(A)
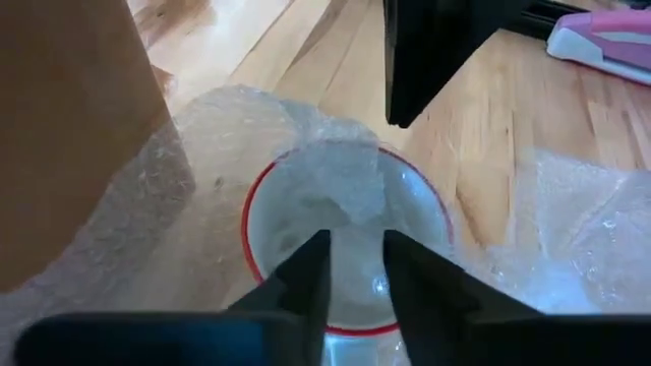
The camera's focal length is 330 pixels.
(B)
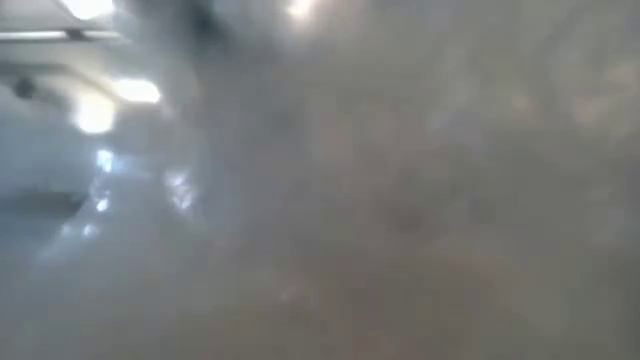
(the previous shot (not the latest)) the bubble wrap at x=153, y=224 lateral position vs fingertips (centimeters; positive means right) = -13
